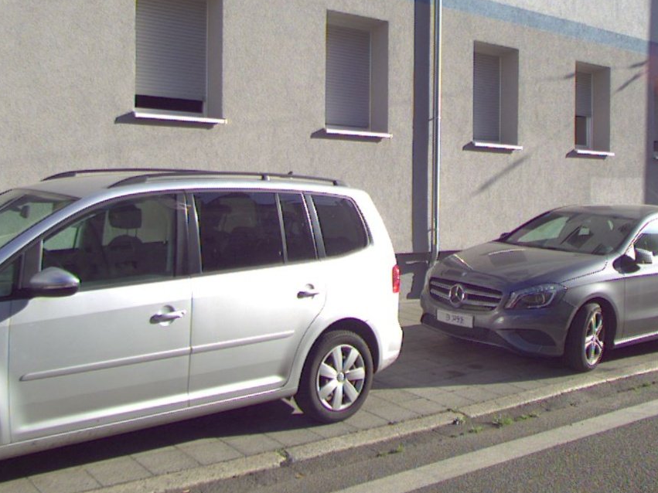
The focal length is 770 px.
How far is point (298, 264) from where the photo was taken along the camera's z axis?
506cm

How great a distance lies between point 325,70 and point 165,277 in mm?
6005

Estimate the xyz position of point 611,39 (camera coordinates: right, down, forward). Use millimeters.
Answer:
(4948, -3479, 13195)

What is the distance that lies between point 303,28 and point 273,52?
1.80 feet

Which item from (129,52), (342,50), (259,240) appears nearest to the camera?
(259,240)

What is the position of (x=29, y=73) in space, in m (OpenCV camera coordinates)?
(-2.88, -1.61, 7.31)

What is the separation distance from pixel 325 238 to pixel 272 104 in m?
4.13

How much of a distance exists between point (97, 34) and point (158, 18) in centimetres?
99

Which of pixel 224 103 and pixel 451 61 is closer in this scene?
pixel 224 103

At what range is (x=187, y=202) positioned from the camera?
15.1 ft

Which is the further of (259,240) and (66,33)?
(66,33)

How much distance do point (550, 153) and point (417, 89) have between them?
10.1 ft

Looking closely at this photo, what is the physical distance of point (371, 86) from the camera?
34.0 ft

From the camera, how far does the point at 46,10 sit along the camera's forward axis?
7353mm

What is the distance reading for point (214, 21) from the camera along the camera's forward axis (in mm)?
8718

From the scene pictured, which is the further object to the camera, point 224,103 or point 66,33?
point 224,103

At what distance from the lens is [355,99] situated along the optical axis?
33.5 ft

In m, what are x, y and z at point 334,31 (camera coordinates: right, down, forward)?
(0.06, -2.73, 9.95)

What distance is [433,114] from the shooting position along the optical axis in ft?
34.7

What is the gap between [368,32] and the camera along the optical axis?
10.3 m

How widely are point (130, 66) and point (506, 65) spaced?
637 centimetres

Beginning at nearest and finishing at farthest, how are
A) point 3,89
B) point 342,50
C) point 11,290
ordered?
point 11,290, point 3,89, point 342,50

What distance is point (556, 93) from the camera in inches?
483
